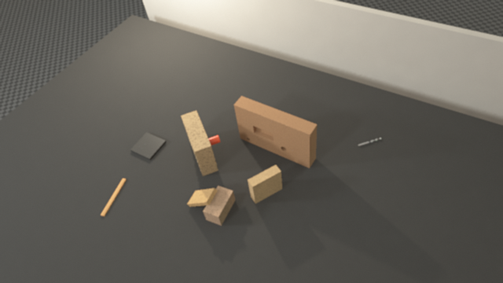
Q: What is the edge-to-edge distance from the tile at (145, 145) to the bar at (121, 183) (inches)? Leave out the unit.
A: 3.1
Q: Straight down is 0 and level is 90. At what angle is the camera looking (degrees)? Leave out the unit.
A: 40
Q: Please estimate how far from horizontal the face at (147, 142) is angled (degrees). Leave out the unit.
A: 0
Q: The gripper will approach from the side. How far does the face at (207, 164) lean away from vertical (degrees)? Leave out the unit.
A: 0
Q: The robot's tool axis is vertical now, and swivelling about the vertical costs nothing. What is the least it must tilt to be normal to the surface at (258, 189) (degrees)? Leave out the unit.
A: 90
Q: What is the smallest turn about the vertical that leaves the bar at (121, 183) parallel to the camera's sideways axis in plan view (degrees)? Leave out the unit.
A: 72
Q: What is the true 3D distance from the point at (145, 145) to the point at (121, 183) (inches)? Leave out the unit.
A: 5.1
